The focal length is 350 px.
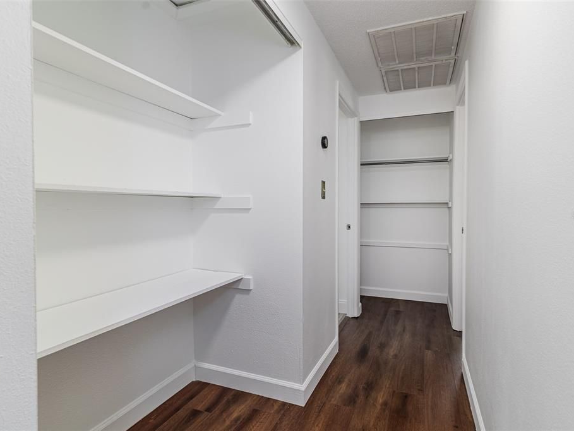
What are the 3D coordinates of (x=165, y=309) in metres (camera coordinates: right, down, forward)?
(-0.73, 0.57, 2.10)

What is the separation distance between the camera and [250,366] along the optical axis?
2183 mm

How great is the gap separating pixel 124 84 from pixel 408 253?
3.72 metres

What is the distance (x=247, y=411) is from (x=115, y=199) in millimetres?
1379

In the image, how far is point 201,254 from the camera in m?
2.31

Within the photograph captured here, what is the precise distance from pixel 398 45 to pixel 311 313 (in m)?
2.03

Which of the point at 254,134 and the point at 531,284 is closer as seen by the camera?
the point at 531,284

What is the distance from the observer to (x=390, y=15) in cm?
219

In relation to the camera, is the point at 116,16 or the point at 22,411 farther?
the point at 116,16

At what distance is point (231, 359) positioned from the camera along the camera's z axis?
223cm

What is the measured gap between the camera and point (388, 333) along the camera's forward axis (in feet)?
10.6

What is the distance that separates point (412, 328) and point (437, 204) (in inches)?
64.2

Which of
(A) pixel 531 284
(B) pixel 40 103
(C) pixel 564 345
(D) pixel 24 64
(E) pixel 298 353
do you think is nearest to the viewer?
(D) pixel 24 64

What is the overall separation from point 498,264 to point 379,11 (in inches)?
65.0

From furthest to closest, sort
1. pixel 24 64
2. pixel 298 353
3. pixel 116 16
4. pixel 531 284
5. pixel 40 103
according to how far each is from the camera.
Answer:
pixel 298 353, pixel 116 16, pixel 40 103, pixel 531 284, pixel 24 64

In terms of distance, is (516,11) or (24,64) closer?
(24,64)

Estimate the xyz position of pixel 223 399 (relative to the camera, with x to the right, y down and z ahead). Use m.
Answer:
(-0.39, 1.11, 2.11)

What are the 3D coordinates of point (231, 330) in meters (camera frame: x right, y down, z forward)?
(-0.36, 0.73, 2.23)

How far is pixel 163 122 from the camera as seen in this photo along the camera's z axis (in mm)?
2070

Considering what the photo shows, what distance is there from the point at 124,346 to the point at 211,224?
0.85 metres

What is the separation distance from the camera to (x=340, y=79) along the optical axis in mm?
2961

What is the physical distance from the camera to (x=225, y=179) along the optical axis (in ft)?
7.34

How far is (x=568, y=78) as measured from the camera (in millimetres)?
778
